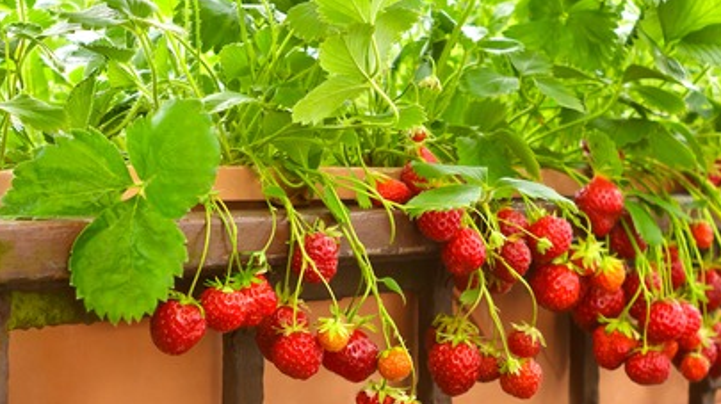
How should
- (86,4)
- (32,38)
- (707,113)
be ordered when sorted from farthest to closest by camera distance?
1. (707,113)
2. (86,4)
3. (32,38)

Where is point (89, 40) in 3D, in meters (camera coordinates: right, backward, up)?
(-0.20, -1.07, 0.12)

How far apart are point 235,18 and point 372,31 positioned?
199 mm

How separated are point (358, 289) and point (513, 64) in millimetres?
244

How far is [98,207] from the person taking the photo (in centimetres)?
96

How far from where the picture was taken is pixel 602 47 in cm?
131

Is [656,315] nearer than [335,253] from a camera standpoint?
No

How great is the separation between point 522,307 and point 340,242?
1.06ft

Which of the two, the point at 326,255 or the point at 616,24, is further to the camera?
the point at 616,24

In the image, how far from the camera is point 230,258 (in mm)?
1036

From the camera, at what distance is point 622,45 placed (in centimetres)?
134

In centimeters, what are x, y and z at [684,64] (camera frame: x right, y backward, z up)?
(32, -145, 14)

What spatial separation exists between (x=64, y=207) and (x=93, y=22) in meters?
0.14

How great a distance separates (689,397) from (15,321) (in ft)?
2.99

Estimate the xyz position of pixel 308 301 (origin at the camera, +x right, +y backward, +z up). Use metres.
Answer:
(-0.04, -1.18, -0.08)

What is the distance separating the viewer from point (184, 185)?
0.94m

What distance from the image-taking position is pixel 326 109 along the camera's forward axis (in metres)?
1.03

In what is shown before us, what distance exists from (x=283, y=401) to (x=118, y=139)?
249 mm

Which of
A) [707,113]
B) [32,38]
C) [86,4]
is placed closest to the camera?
[32,38]

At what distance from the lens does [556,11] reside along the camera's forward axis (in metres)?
1.32

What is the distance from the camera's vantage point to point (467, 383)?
1.17 m

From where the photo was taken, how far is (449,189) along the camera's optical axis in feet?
3.66
